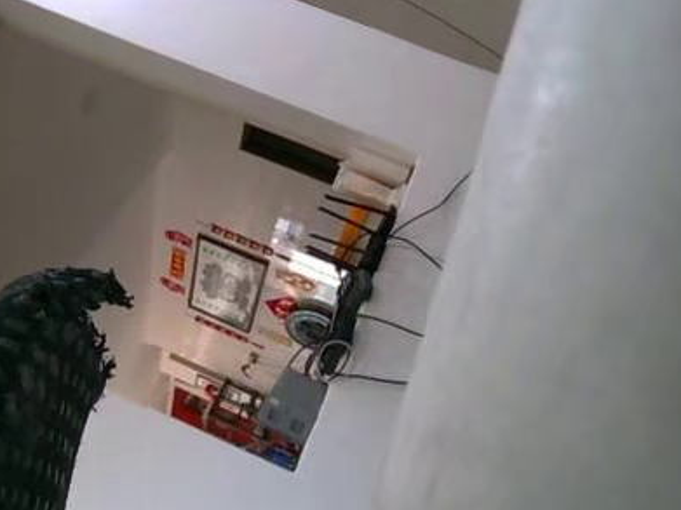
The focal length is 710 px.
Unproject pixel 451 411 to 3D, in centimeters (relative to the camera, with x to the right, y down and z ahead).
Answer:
(1.5, 2.1, 9.8)

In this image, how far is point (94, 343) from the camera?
0.089 metres

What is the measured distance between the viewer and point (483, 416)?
0.093 m

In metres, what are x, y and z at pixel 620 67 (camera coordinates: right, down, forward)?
(0.035, -0.024, 0.092)

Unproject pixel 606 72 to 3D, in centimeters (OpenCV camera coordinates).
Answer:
(3.4, -2.3, 9.3)

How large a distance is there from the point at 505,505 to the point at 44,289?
0.059 m

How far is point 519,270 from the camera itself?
96 mm

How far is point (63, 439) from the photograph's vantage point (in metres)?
0.078

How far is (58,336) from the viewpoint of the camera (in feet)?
0.266

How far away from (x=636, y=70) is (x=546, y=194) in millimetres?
18

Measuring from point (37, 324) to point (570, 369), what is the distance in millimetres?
63

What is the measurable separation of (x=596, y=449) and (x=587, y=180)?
0.136ft

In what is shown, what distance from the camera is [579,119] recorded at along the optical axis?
0.309ft

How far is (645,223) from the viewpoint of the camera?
0.280ft

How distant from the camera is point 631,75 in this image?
0.297ft

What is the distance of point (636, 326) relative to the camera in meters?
0.062

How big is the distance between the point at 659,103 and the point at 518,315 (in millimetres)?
31
